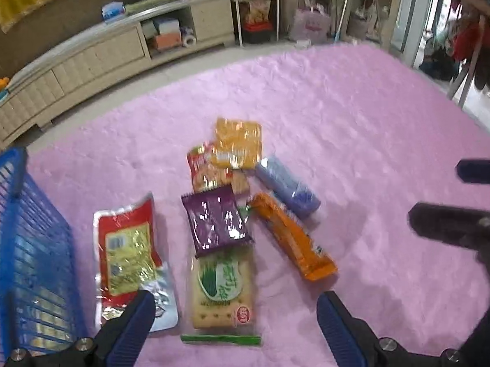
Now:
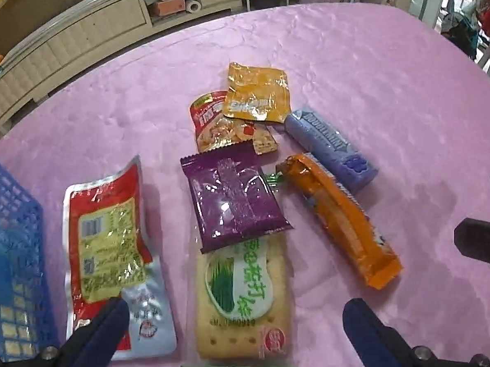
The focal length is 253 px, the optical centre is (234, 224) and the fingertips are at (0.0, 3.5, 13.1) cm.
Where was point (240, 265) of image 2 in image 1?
[220, 266]
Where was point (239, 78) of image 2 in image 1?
[224, 131]
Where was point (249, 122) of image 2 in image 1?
[230, 169]
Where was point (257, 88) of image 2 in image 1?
[237, 140]
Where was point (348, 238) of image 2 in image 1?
[292, 248]
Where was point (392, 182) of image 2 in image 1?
[335, 208]
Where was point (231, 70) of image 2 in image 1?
[218, 124]
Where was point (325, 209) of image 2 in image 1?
[279, 230]
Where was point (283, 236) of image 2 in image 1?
[250, 247]
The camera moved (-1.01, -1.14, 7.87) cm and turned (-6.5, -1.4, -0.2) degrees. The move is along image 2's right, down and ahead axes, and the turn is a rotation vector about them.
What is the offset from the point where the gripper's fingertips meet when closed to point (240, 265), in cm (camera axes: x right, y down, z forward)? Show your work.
Match in image 1: (220, 266)
Lens distortion: small
Corrected for the turn = (220, 266) rotated by (6.5, 1.4, 0.2) degrees = (226, 237)
Disparity in y = 237 - 265 = -28 px
Pixels from centre = 237 - 224 = 13 px
Depth = (focal length * move down - pixels from centre * move ahead) / disparity = (253 * (-1.14) - 13 * 7.87) / (-28) = (-288.42 - 102.31) / (-28) = -390.73 / (-28) = 14.0 cm
Right of the camera = (x - centre x) * depth / focal length = (240 - 234) * 14.0 / 253 = 0.3 cm
Down from the camera = (y - centre y) * depth / focal length = (265 - 224) * 14.0 / 253 = 2.3 cm
From the fingertips = (right, down, depth) - fingertips = (0.3, 2.3, 14.0) - (0.0, 3.5, 13.1) = (0.3, -1.2, 0.9) cm
Between the fingers? maybe
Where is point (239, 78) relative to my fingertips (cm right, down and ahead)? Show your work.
Match in image 1: (224, 131)
Lens distortion: too large to triangulate
Depth by eye: about 20.7 cm
Right of the camera: about 0.5 cm
Down from the camera: about -13.6 cm
From the fingertips = (right, down, depth) - fingertips = (0.5, -13.6, 20.7) - (0.0, 3.5, 13.1) = (0.5, -17.1, 7.6) cm
Between the fingers? no
